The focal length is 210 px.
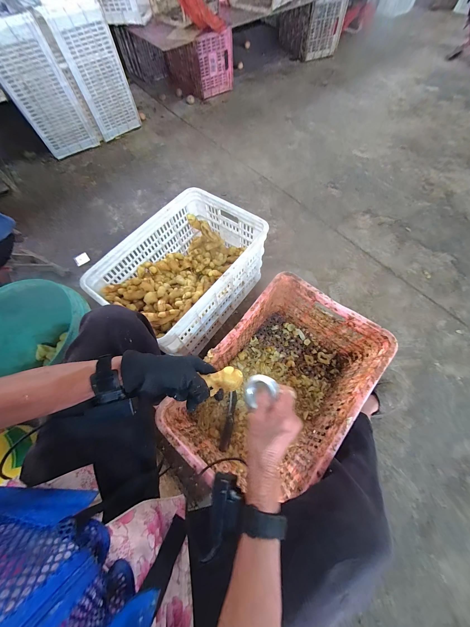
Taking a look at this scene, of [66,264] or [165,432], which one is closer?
[165,432]

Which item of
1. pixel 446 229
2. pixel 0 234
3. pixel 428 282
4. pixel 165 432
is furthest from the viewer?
pixel 446 229

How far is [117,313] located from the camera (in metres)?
0.41

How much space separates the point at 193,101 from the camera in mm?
1519

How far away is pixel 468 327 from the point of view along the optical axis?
0.80m

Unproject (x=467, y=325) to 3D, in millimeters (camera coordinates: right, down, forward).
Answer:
(875, 46, 807)

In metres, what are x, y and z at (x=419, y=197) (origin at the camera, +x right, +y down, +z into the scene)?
(0.920, -0.581, 1.070)

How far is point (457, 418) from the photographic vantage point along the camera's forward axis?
67.0 cm

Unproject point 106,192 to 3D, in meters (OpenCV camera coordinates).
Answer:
(-0.718, -0.678, 1.197)

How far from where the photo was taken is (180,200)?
30.08 inches

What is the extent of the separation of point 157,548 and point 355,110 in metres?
2.29

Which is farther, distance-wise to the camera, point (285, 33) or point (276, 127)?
point (285, 33)

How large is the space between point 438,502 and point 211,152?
5.975 feet

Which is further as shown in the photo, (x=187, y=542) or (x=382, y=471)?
(x=382, y=471)

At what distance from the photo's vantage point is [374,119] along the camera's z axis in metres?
1.39

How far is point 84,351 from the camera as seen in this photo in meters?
0.37

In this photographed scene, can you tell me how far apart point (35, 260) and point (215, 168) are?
40.24 inches

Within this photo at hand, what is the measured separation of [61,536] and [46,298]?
2.096ft

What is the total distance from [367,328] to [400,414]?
1.203 ft

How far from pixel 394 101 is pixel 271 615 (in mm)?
2246

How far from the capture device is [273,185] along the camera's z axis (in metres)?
1.16

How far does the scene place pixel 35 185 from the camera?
51.09 inches

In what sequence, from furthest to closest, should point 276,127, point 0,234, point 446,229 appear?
point 276,127 > point 446,229 > point 0,234
